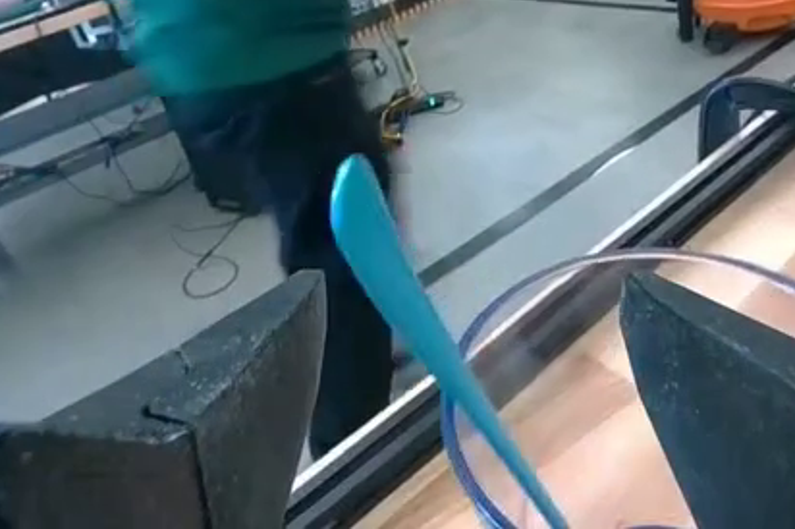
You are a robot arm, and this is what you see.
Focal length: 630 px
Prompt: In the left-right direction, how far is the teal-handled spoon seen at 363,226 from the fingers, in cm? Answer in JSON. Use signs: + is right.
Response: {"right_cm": -2.0}

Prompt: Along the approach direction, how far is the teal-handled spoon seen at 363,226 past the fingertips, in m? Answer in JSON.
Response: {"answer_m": 0.009}

